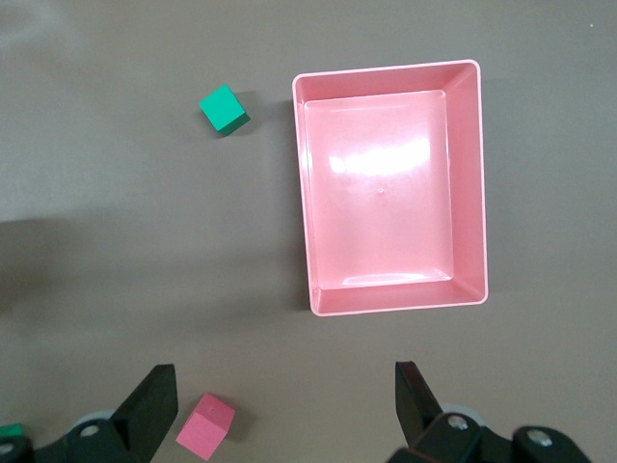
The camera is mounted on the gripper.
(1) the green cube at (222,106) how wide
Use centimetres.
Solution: 4.8
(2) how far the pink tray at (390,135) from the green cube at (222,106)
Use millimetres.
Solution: 254
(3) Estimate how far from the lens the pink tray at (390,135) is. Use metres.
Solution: 0.571
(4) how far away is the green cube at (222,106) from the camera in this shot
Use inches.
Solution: 20.8
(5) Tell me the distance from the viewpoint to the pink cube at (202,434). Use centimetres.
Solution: 57.2
